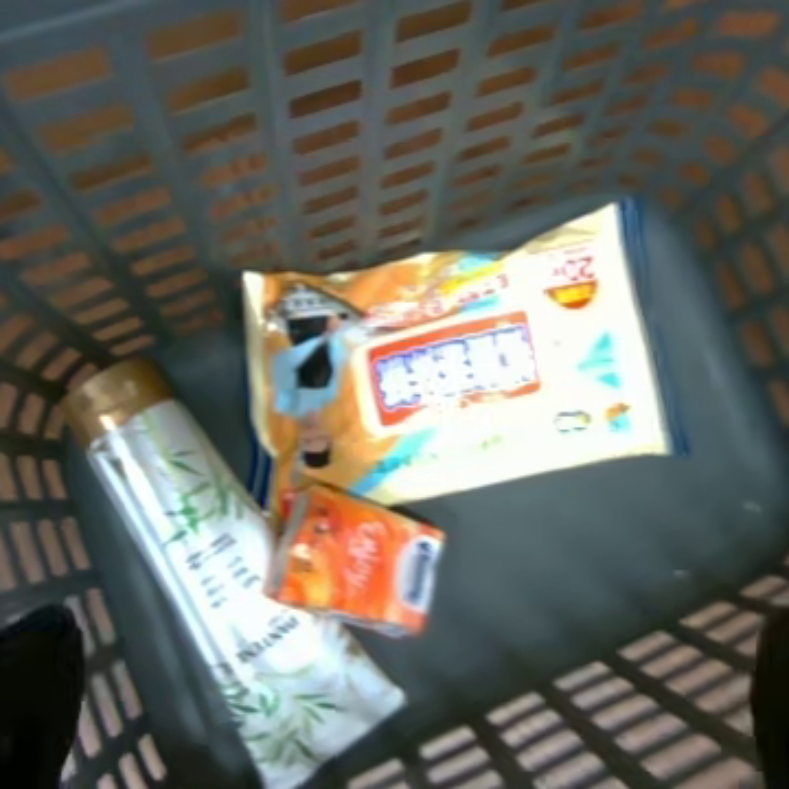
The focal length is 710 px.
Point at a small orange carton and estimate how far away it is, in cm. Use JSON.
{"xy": [358, 557], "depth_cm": 32.7}
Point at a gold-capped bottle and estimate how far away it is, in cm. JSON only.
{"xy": [220, 592], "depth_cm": 32.3}
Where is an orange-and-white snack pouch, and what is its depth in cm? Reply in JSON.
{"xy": [459, 360], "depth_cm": 35.3}
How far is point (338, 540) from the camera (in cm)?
32.4
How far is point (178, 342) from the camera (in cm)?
36.1
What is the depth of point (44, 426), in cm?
32.8
